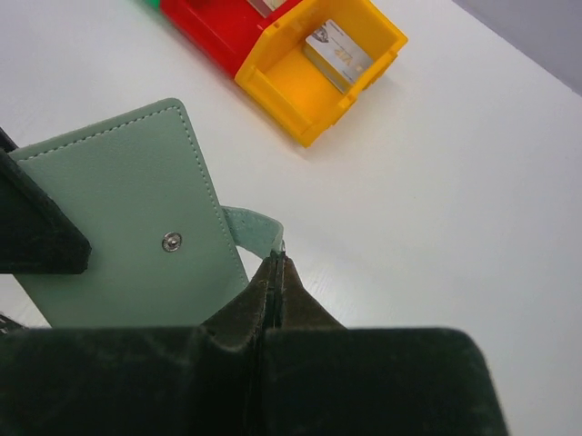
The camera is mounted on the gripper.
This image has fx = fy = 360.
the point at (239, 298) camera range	10.0 cm
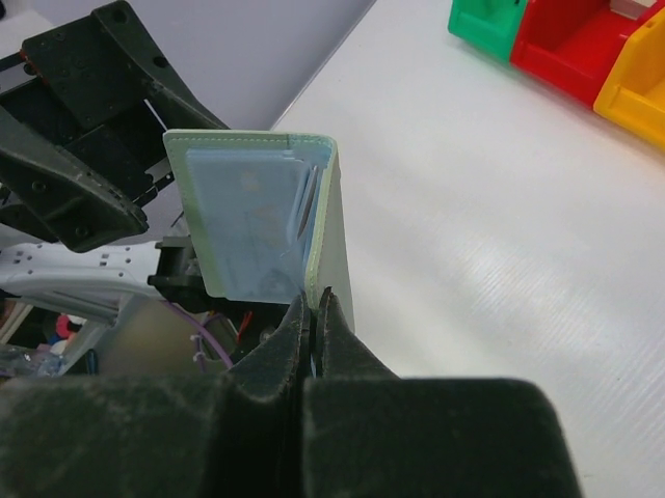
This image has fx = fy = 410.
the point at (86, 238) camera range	21.7 cm
